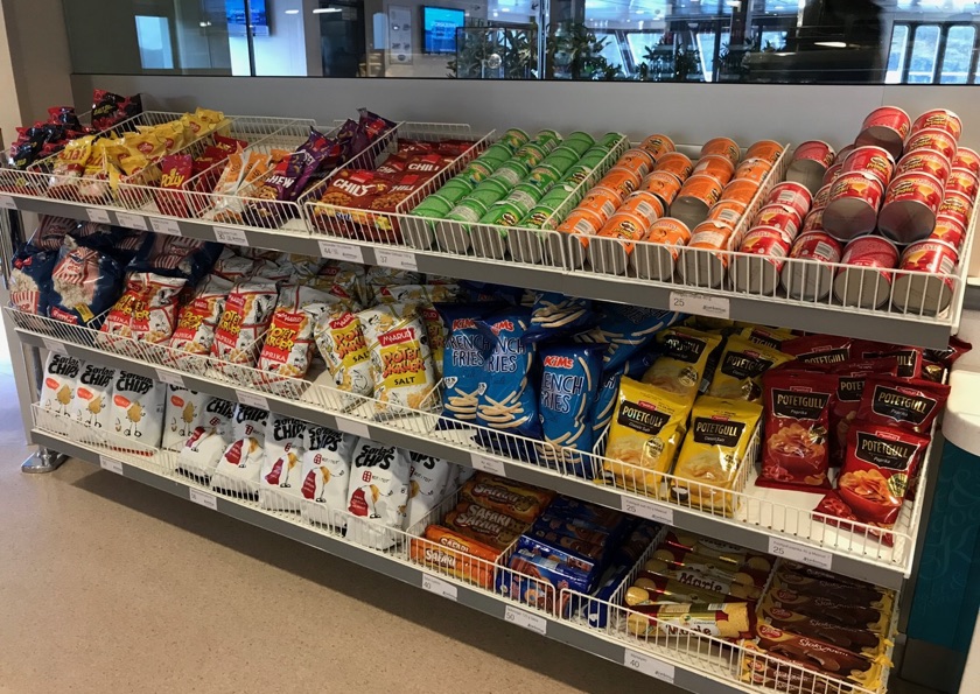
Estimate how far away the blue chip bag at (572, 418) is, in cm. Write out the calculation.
Endpoints: (574, 343), (568, 473)
Physical size ≈ 30.7 cm
Apparent size = √((574 - 568)² + (473 - 343)²) = 130 px
Focal length ≈ 780 px
Distance from the camera = focal length · physical size / apparent size = 780 · 30.7 / 130 = 184.2 cm
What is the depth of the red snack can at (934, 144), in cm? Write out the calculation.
Endpoints: (907, 141), (957, 150)
Physical size ≈ 10.3 cm
Apparent size = √((957 - 907)² + (150 - 141)²) = 51 px
Distance from the camera = focal length · physical size / apparent size = 780 · 10.3 / 51 = 157.5 cm
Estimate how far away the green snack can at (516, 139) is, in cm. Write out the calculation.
Endpoints: (523, 130), (508, 146)
Physical size ≈ 6.1 cm
Apparent size = √((523 - 508)² + (146 - 130)²) = 22 px
Distance from the camera = focal length · physical size / apparent size = 780 · 6.1 / 22 = 216.3 cm
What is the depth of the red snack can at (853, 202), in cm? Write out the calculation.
Endpoints: (847, 172), (847, 242)
Physical size ≈ 12.8 cm
Apparent size = 242 - 172 = 70 px
Distance from the camera = focal length · physical size / apparent size = 780 · 12.8 / 70 = 142.6 cm
